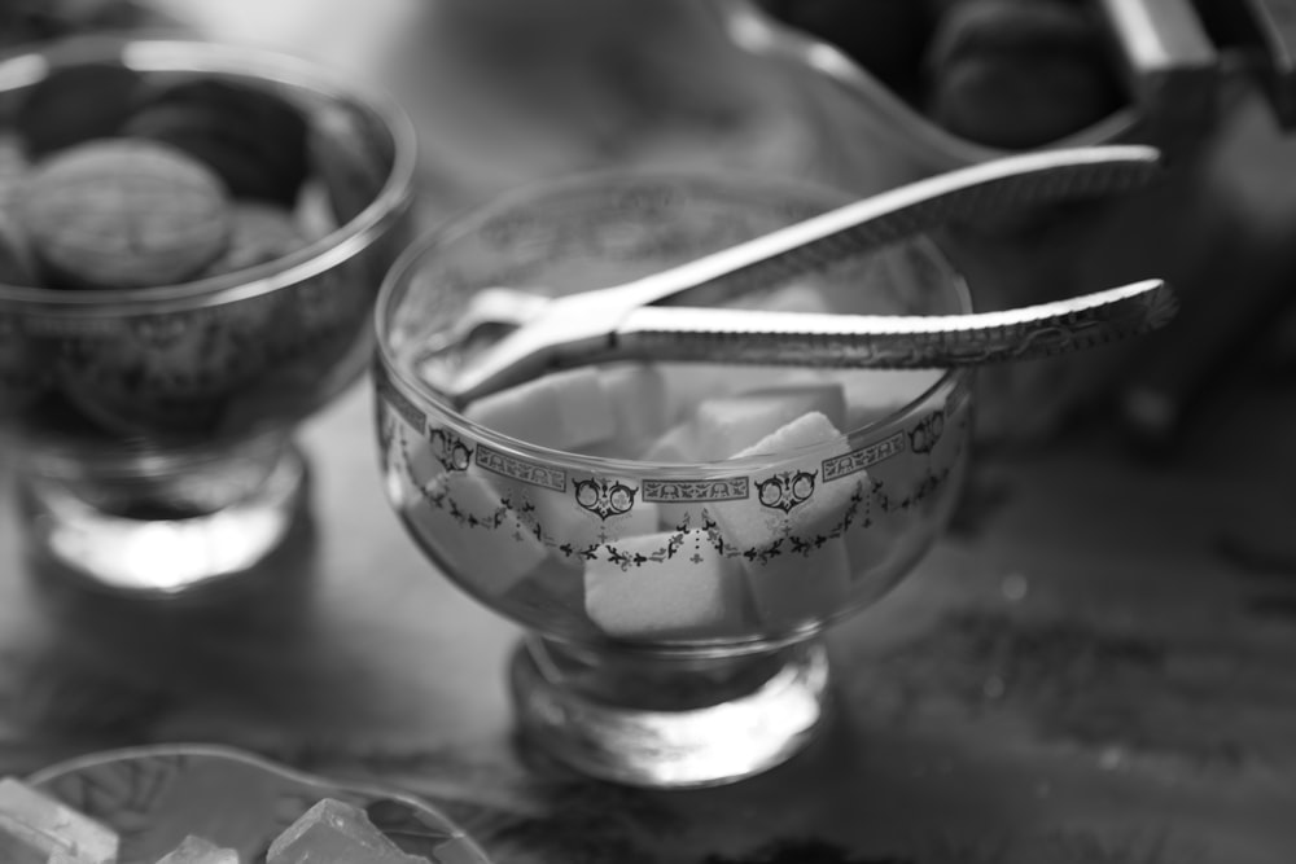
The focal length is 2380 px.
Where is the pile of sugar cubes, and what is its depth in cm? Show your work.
Pixel: (683, 430)
Endpoints: (407, 520), (920, 469)
Span in the image = √((920 - 407)² + (520 - 469)²) = 516 px
Real span ≈ 7.8 cm
Depth = focal length · real span / span in the image = 2380 · 7.8 / 516 = 36.0 cm
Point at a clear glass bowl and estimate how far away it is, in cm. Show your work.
Pixel: (668, 542)
Endpoints: (548, 184), (771, 764)
Span in the image = √((771 - 548)² + (764 - 184)²) = 621 px
Real span ≈ 9.7 cm
Depth = focal length · real span / span in the image = 2380 · 9.7 / 621 = 37.2 cm
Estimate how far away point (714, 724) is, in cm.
39.1
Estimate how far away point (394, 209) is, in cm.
42.6
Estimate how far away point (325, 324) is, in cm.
41.8
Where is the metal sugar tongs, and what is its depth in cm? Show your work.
Pixel: (821, 332)
Endpoints: (437, 384), (1157, 280)
Span in the image = √((1157 - 437)² + (384 - 280)²) = 727 px
Real span ≈ 11.6 cm
Depth = focal length · real span / span in the image = 2380 · 11.6 / 727 = 38.0 cm
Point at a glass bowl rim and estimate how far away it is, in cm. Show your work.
Pixel: (601, 463)
Endpoints: (373, 318), (970, 369)
Span in the image = √((970 - 373)² + (369 - 318)²) = 599 px
Real span ≈ 9.3 cm
Depth = focal length · real span / span in the image = 2380 · 9.3 / 599 = 37.0 cm
